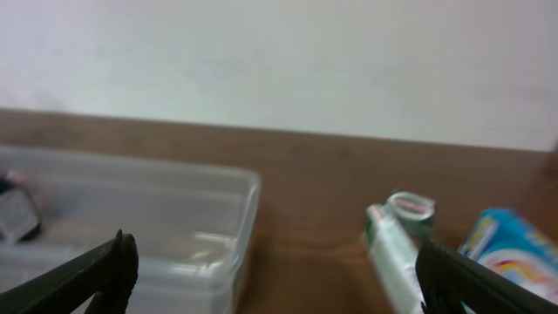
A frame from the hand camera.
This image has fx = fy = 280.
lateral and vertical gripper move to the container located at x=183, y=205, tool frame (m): 0.111 left, 0.121 down
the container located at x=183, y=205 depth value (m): 0.334
